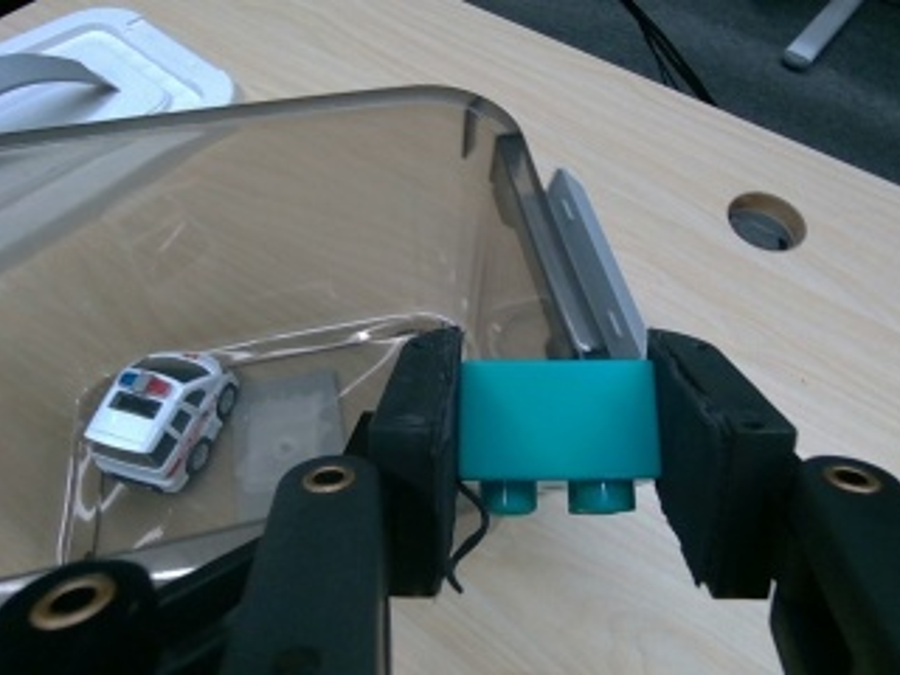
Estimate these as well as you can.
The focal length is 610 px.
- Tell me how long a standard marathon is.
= About 42.2 kilometres
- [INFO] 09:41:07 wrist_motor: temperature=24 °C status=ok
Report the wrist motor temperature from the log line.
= 24 °C
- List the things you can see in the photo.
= A gripper holding a toy brick, a clear plastic bin with a toy car inside, a white lid with a grey handle, and a wooden desk with a round hole.
- Depth estimate for the toy police car at (164,414), please. [cm] Leave out the unit.
= 25.4
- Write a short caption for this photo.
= Gripper holding a teal block beside a clear bin
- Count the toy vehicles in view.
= One toy vehicle
- What's the z-distance of the teal brick at (555,417) from the camera in cm? Leave out the unit.
= 9.3
